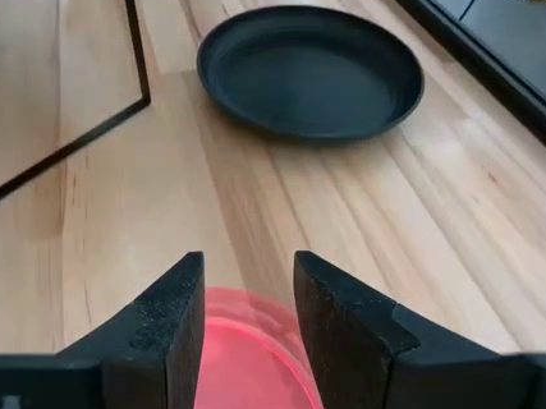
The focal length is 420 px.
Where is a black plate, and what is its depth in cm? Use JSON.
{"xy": [310, 73], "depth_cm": 38.3}
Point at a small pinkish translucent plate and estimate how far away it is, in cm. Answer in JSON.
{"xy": [256, 382], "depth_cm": 22.4}
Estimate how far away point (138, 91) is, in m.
0.379
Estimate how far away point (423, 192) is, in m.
0.308
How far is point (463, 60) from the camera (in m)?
0.408
